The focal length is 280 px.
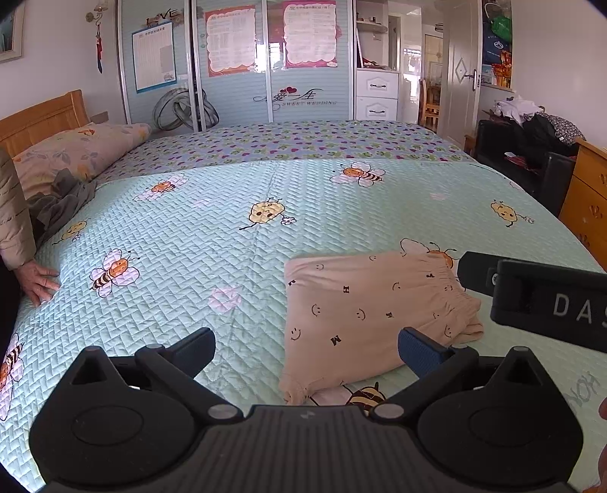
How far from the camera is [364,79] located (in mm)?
2006

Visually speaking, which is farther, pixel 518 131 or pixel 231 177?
pixel 518 131

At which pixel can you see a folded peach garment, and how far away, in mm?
(372, 314), 340 mm

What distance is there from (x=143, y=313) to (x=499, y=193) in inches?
35.04

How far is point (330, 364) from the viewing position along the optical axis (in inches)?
11.22

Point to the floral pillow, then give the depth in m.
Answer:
(80, 151), 0.904 m

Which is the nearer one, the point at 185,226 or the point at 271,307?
the point at 271,307

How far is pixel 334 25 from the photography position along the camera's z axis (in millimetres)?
1710

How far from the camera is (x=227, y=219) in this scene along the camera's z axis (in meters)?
0.580

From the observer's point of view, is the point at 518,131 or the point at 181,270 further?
the point at 518,131

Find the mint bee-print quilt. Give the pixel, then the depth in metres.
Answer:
(228, 235), 0.528 metres

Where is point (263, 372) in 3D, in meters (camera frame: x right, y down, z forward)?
(-0.049, 0.125, 0.301)

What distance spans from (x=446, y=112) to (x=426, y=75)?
206.7 cm

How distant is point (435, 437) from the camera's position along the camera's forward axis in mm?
50

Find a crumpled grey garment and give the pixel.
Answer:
(61,201)

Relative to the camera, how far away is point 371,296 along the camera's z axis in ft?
1.207

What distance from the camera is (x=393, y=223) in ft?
1.768

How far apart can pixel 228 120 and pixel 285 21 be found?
1.025m

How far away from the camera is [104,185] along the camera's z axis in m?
0.863

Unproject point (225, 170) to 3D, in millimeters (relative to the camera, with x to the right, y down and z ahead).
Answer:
(-252, -284, 826)

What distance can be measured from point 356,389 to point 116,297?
0.401 meters
